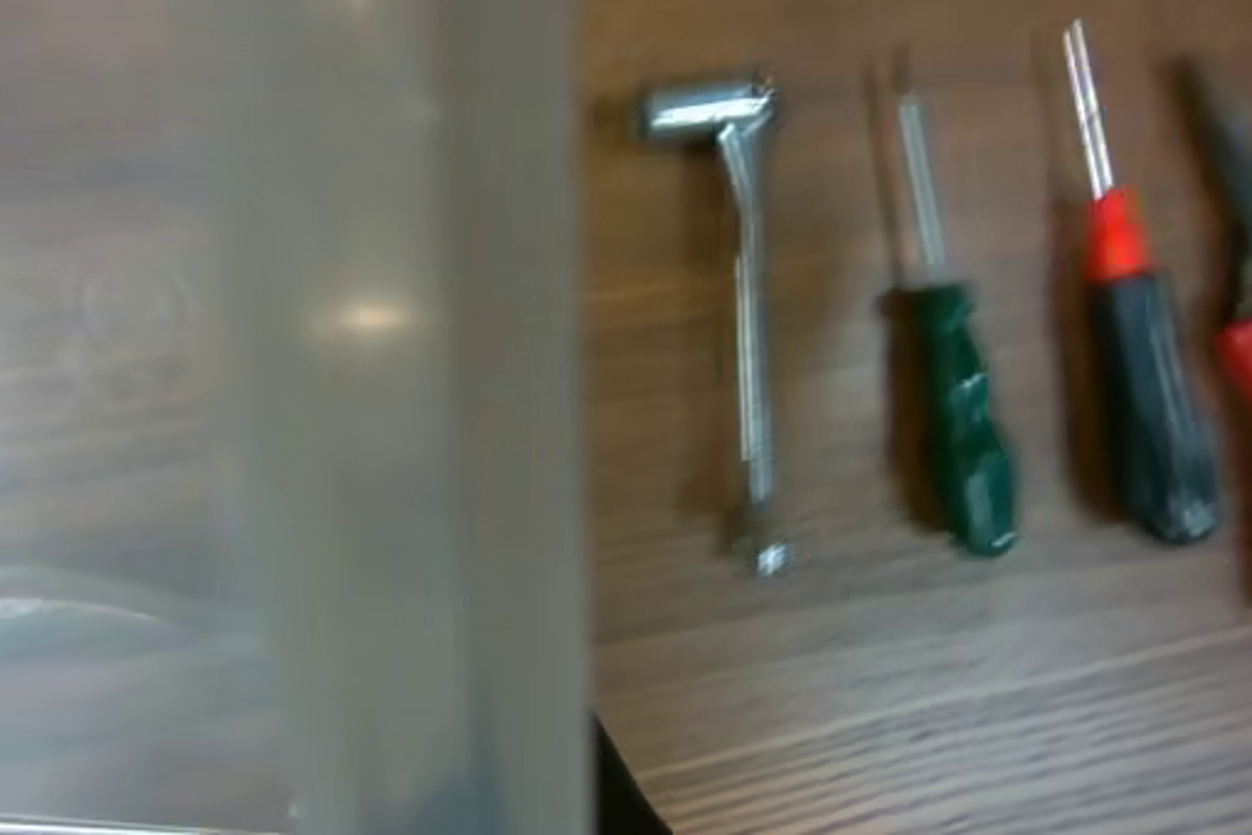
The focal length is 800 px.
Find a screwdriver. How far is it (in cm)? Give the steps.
Position in the image: (1164, 451)
Opposite edges: (1076, 22), (1180, 544)
Apparent span = √((1180 − 1076)² + (544 − 22)²) = 532 px
True span ≈ 14.7 cm
Depth = focal length × true span / apparent span = 800 × 14.7 / 532 = 22.1 cm
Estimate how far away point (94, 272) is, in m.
0.189
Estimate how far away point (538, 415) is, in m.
0.204
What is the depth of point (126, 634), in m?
0.191
